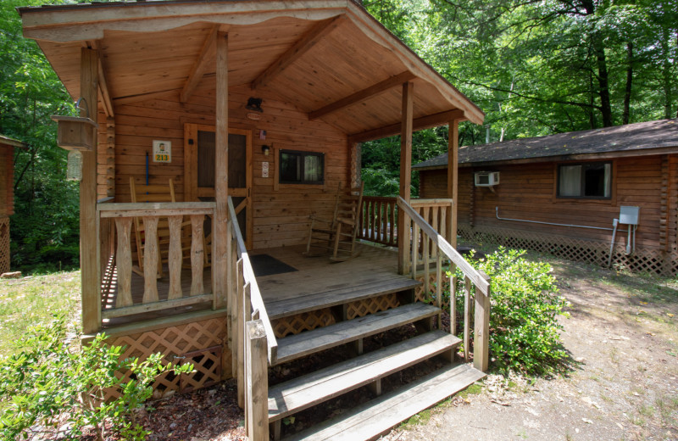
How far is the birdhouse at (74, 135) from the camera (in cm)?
216.4
